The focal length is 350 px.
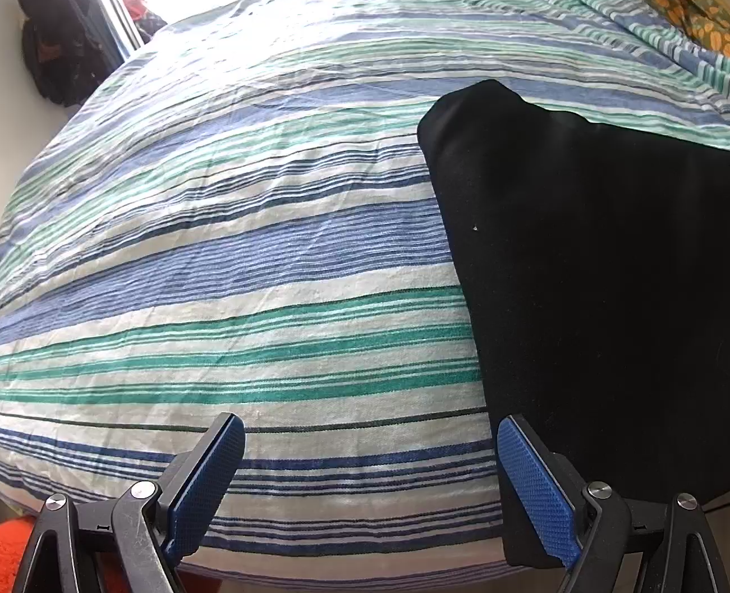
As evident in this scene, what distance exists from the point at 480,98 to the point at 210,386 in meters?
0.225

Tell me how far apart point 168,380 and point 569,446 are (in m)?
0.195

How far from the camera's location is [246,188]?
24.4 cm

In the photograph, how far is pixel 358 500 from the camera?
12.8 cm

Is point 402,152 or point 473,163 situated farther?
point 402,152

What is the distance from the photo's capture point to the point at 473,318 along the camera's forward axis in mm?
147

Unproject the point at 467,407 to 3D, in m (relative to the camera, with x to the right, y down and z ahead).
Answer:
(0.045, 0.048, 0.140)

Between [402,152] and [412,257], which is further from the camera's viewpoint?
[402,152]

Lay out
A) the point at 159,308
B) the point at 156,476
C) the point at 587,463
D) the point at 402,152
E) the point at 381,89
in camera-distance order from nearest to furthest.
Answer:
the point at 587,463 → the point at 156,476 → the point at 159,308 → the point at 402,152 → the point at 381,89

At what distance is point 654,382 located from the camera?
10.7 cm

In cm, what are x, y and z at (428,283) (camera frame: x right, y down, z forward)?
(3.3, -0.7, 17.5)

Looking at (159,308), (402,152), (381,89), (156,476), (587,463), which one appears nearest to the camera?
(587,463)

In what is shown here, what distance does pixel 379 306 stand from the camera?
0.172 m

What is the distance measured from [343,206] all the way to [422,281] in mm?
77

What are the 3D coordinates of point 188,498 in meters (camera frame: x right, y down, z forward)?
(-0.044, 0.049, 0.066)

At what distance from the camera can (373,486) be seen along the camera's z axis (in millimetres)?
130

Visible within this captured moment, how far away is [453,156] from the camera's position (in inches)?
6.73

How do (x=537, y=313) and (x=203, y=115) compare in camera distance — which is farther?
(x=203, y=115)

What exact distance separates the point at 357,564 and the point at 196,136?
405 millimetres

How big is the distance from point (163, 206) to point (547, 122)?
0.973ft

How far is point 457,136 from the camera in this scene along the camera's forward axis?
6.81 inches

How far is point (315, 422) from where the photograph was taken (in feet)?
0.474

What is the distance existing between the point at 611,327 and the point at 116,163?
52.8 centimetres
